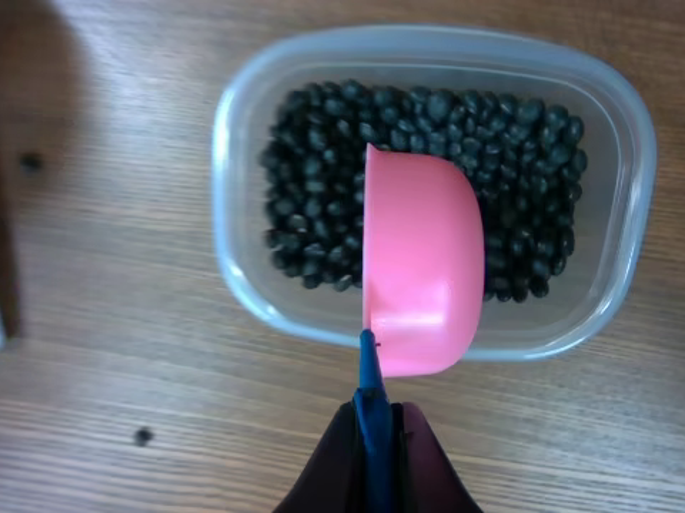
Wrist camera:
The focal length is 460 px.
Q1. Depth to the surface at (321, 238), please. Give it in millimeters.
A1. I'd say 208 mm.

Q2. Which one is closer to the lens, the surface at (290, 178) or the surface at (36, 345), in this image?
A2. I'd say the surface at (290, 178).

Q3. In this picture, how far from the camera is the surface at (417, 46)? Give it in millimeters.
A3. The surface at (417, 46) sits about 158 mm away.

Q4. Camera-to-surface at (354, 262) range? Give it in millimeters.
A4. The depth is 213 mm.

Q5. The surface at (36, 345) is how far from the surface at (290, 178)? Give it in millimeters.
A5. Approximately 221 mm.

